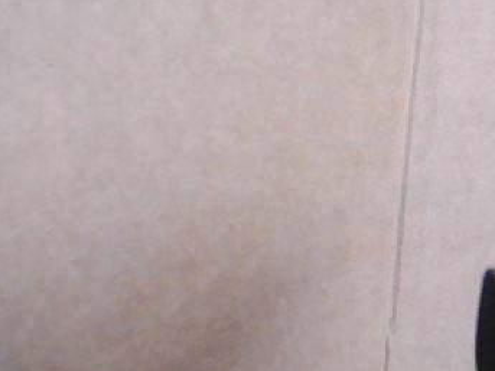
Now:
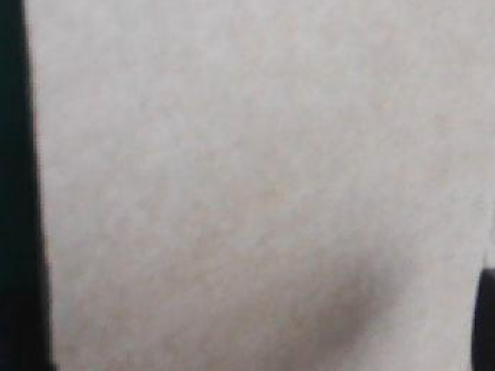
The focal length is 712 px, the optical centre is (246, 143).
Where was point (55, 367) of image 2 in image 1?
moved
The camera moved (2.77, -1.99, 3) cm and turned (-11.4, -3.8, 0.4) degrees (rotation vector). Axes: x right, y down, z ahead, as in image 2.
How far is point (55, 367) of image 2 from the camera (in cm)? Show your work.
Same point in image 1: it moved, so can't triangulate
Depth by eye ≈ 10.2 cm
